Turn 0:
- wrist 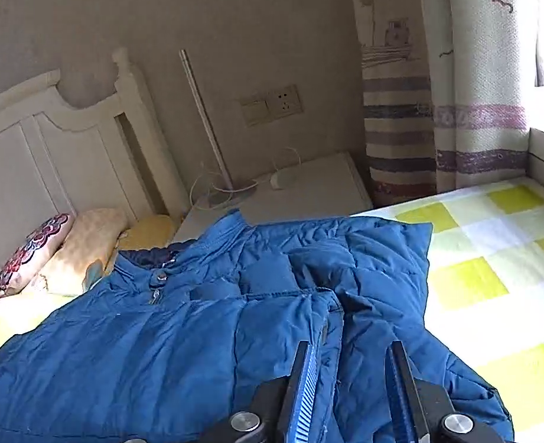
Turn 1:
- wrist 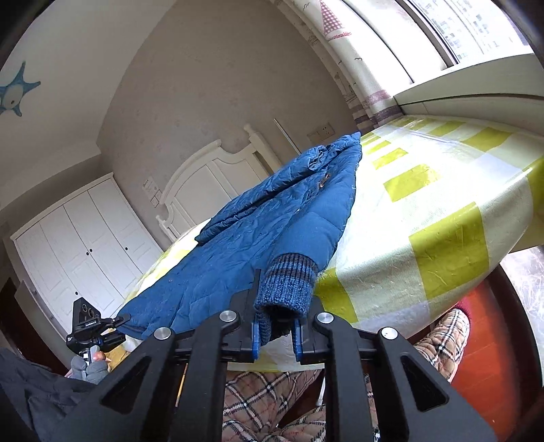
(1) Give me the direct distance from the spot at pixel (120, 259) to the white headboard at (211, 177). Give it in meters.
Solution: 1.559 m
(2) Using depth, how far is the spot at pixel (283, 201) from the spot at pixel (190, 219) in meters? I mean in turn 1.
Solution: 1.849 m
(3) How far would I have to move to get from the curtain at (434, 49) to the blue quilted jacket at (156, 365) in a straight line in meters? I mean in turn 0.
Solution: 0.434 m
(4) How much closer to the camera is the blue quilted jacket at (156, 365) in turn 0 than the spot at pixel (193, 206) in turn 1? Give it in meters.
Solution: 1.675 m
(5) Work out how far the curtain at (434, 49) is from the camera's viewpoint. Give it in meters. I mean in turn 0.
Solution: 0.377 m
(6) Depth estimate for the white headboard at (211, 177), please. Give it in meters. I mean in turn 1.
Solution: 1.673 m
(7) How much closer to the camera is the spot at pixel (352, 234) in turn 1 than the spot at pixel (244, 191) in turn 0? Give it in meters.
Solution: 0.909 m
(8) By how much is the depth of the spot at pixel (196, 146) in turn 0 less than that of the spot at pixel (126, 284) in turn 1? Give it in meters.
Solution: 0.788 m
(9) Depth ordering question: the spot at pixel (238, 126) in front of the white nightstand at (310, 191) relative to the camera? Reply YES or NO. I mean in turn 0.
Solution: NO
